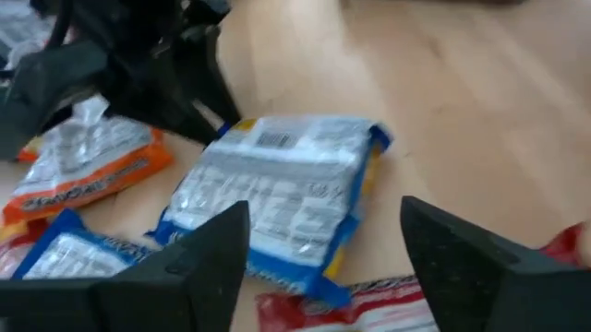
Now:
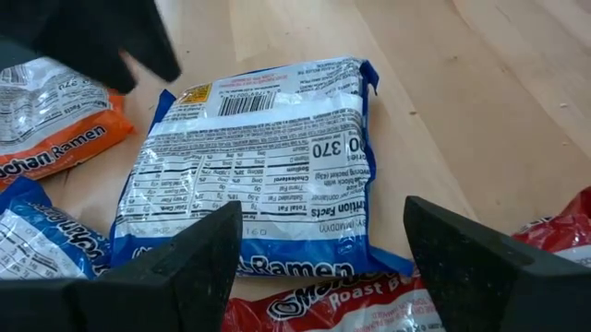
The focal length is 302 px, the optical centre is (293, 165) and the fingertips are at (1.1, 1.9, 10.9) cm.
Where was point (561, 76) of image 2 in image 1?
[533, 128]
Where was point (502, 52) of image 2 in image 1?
[485, 105]
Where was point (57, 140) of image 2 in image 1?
[110, 170]
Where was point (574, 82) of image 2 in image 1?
[543, 135]
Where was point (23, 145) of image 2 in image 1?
[82, 173]
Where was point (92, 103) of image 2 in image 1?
[138, 138]
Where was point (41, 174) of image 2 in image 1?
[94, 197]
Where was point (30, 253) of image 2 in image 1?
[88, 262]
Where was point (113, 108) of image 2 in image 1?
[154, 142]
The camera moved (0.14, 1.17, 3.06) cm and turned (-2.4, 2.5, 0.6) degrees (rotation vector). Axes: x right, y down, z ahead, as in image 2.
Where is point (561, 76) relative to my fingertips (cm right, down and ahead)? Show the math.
In image 1: (533, 128)
Lens distortion: small
Without the rotation = (533, 128) rotated by (2.4, -2.5, -0.6) degrees = (513, 114)
Parallax in x = 513 - 561 = -48 px
Pixels from centre = 513 - 293 = 220 px
Depth = (focal length * move right - pixels from centre * move ahead) / parallax = (302 * 0.14 - 220 * 3.06) / (-48) = (42.28 - 673.2) / (-48) = -630.92 / (-48) = 13.1 cm
Right of the camera ≈ 11.8 cm
Down from the camera ≈ -3.9 cm
From the fingertips = (right, down, depth) - fingertips = (11.8, -3.9, 13.1) - (1.1, 1.9, 10.9) = (10.7, -5.8, 2.2) cm
Is that point where the fingertips would close? no
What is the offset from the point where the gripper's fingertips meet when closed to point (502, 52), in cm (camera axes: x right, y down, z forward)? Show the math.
In image 1: (485, 105)
Lens distortion: small
Without the rotation = (485, 105) rotated by (2.4, -2.5, -0.6) degrees = (468, 92)
Parallax in y = 92 - 52 = 40 px
Pixels from centre = 92 - 165 = -73 px
Depth = (focal length * move down - pixels from centre * move ahead) / parallax = (302 * 1.17 - (-73) * 3.06) / 40 = (353.34 - (-223.38)) / 40 = 576.72 / 40 = 14.4 cm
Right of the camera ≈ 10.1 cm
Down from the camera ≈ -5.5 cm
From the fingertips = (right, down, depth) - fingertips = (10.1, -5.5, 14.4) - (1.1, 1.9, 10.9) = (9.0, -7.4, 3.5) cm
Is that point where the fingertips would close? no
